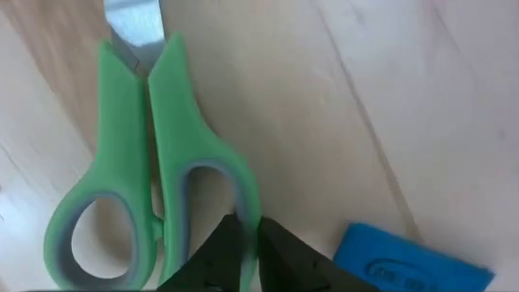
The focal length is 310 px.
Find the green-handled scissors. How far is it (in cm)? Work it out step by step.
Pixel: (191, 148)
Opposite edges: (149, 277), (164, 39)
Size in the image = sqrt((164 - 149)^2 + (277 - 39)^2) = 238 px
True size ≈ 7.4 cm
Depth = focal length * true size / size in the image = 310 * 7.4 / 238 = 9.6 cm
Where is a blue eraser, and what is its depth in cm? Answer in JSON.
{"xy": [400, 266], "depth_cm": 9.6}
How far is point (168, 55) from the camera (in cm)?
8.7
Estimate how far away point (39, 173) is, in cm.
10.4
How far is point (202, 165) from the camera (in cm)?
9.3
